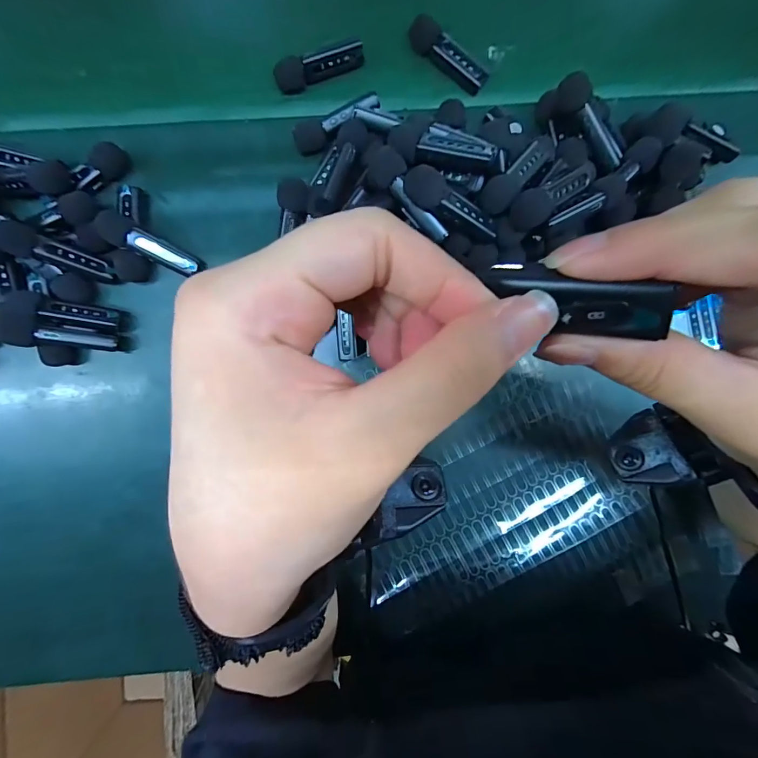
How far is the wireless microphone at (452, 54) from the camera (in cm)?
29.6
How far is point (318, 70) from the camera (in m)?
0.28
